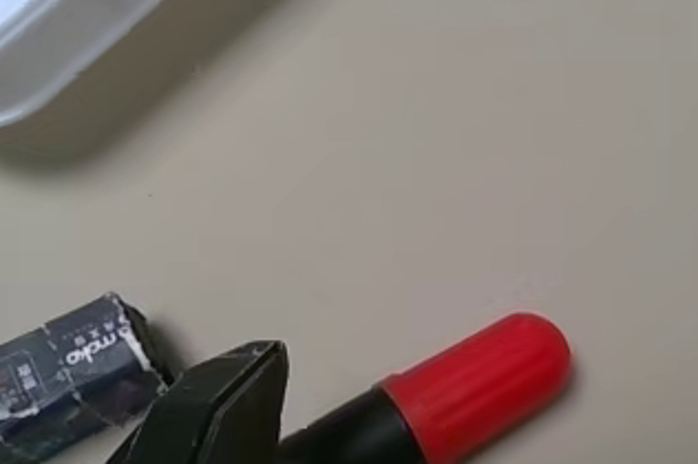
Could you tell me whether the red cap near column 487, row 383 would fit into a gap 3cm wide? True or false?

True

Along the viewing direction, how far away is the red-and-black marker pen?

14.6cm

